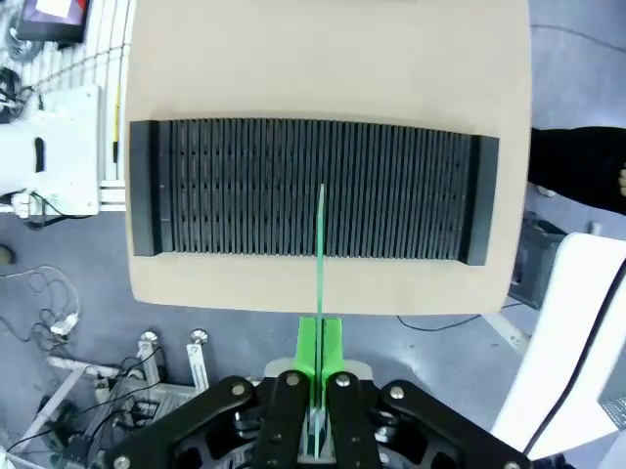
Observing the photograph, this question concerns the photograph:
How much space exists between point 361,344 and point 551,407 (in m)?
1.01

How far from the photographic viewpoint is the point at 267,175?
17.07 inches

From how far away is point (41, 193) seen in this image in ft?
1.75

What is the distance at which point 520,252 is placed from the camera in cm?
114.4

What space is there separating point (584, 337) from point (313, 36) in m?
0.77

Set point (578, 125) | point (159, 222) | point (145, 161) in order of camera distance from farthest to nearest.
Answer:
point (578, 125) > point (159, 222) > point (145, 161)

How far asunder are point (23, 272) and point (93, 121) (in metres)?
1.48

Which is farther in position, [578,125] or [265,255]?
[578,125]

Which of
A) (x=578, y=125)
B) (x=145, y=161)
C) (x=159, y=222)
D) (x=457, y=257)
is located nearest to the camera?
(x=145, y=161)

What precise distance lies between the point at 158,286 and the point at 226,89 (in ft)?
0.99

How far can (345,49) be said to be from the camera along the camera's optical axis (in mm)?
413

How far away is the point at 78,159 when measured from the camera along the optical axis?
0.52 m

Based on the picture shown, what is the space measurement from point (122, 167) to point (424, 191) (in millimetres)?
515

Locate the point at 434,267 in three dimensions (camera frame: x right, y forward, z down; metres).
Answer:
(0.181, 0.497, 0.035)

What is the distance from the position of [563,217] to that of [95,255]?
2.26m

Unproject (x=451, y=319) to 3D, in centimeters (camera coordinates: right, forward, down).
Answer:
(66.6, 156.3, 36.3)

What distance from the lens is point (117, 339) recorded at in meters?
1.51

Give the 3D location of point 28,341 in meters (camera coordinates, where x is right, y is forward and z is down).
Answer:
(-1.668, 1.511, 0.577)

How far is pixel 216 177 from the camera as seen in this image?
0.43 meters

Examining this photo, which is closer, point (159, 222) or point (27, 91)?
point (159, 222)

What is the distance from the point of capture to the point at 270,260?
48.4 centimetres

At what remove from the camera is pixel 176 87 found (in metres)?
0.42

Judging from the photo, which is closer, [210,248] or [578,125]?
[210,248]
